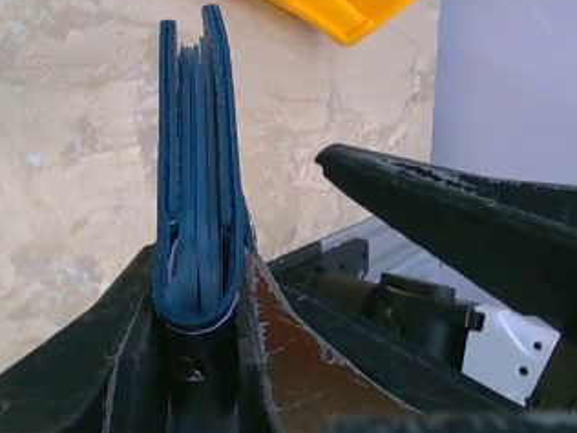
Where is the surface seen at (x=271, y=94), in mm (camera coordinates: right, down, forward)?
(-13, -90, 518)

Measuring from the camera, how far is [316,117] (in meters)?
0.578

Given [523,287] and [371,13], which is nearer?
[523,287]

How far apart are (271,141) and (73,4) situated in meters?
0.208

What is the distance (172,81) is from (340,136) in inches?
19.12

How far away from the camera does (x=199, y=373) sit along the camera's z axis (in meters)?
0.116

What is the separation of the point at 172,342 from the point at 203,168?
0.100ft

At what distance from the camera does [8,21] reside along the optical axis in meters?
0.325

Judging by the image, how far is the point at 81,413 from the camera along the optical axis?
0.067 m

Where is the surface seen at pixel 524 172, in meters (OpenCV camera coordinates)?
(0.249, -0.048, 0.767)

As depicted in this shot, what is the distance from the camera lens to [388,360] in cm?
13.9

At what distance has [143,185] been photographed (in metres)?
0.424

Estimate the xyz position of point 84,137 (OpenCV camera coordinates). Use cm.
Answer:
(-11.1, -4.3, 37.9)

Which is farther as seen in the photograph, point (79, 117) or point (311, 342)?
point (79, 117)

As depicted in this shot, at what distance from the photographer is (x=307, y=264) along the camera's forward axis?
0.592 metres

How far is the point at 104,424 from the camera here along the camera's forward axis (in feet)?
0.226

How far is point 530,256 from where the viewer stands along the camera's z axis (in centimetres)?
14.6

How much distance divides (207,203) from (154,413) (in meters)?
0.034

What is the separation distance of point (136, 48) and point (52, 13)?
0.203 feet

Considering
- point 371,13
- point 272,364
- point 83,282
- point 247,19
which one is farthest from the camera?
point 371,13

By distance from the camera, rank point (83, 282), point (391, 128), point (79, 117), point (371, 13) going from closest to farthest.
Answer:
point (79, 117) → point (83, 282) → point (371, 13) → point (391, 128)

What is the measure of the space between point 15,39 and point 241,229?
0.261 meters

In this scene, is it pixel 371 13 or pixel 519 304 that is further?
pixel 371 13
